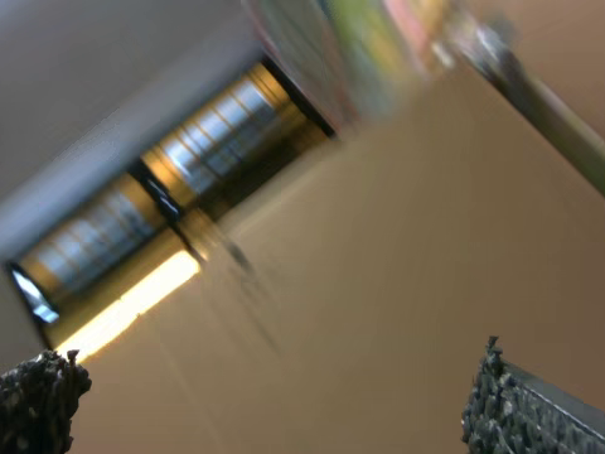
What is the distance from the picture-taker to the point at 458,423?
0.70 m

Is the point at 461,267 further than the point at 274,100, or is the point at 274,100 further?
the point at 274,100

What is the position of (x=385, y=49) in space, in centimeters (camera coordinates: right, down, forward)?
(24.3, -52.6, 122.6)

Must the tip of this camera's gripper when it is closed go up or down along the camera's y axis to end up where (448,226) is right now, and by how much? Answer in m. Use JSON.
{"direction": "up", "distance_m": 0.036}

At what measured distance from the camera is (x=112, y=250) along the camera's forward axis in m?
2.87

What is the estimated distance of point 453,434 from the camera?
70.1 cm

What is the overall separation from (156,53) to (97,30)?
1.101ft

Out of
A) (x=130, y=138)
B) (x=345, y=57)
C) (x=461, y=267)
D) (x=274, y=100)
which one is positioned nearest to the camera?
(x=461, y=267)

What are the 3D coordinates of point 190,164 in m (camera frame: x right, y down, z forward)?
(-0.795, -0.443, 2.862)

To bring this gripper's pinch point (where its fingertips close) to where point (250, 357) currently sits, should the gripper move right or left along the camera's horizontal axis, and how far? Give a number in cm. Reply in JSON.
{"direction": "left", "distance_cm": 9.6}

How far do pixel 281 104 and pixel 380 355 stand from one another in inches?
92.78

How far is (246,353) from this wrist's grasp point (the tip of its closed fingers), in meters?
0.73

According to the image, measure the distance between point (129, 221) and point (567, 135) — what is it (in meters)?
2.74

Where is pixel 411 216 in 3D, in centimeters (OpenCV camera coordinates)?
(20.2, -2.0, 78.0)

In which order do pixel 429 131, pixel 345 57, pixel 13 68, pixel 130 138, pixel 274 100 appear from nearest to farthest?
1. pixel 429 131
2. pixel 345 57
3. pixel 13 68
4. pixel 130 138
5. pixel 274 100

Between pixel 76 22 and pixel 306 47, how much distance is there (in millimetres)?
1325

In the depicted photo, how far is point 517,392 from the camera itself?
81mm

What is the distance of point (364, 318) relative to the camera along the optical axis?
0.76 metres

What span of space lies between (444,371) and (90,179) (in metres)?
2.71

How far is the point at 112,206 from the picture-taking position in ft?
9.54

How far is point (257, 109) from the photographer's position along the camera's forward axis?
2838 millimetres

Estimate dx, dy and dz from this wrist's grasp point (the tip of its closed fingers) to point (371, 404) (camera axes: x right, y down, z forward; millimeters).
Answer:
(126, 279, 637)

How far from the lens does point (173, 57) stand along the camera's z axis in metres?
2.40

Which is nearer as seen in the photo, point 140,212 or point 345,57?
point 345,57

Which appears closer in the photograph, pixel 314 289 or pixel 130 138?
pixel 314 289

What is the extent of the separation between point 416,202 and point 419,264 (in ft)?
0.38

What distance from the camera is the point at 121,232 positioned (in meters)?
2.88
